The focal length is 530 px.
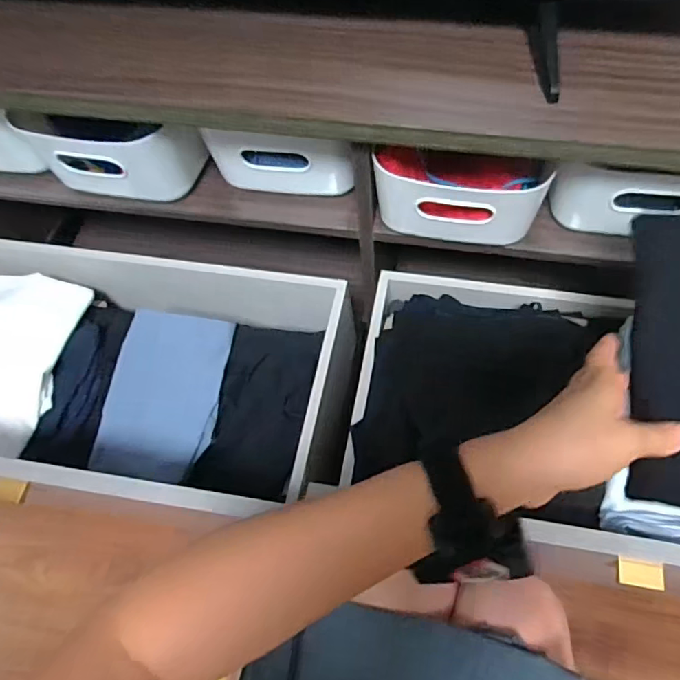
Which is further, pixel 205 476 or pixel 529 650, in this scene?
pixel 205 476

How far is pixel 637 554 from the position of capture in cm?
49.3

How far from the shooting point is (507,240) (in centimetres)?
61.5

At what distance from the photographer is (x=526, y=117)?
0.476 meters

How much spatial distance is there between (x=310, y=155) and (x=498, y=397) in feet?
1.149

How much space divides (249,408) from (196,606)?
49.2cm

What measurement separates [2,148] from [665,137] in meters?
0.802

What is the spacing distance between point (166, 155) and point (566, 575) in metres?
0.779

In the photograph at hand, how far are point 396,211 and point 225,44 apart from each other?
0.262m

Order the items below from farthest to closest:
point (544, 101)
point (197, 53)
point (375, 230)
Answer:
1. point (375, 230)
2. point (197, 53)
3. point (544, 101)

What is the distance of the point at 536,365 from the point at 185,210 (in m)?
0.503

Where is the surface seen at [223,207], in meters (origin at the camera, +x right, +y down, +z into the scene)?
(-0.160, -0.192, 0.749)

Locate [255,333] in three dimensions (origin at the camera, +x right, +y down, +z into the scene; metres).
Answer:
(-0.116, -0.014, 0.767)

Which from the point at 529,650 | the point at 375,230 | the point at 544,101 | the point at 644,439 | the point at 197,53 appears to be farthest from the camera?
the point at 375,230

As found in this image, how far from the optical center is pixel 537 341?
55.5cm

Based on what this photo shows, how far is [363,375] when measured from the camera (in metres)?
0.657

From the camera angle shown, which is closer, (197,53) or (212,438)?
(197,53)

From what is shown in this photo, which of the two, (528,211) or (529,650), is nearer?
(529,650)

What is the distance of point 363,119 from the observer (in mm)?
490

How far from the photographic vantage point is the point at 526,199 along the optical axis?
564 millimetres

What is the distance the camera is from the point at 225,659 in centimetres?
27.4

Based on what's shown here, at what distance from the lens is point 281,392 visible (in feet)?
2.458

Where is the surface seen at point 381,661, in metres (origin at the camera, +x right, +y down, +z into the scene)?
(0.036, 0.245, 0.421)
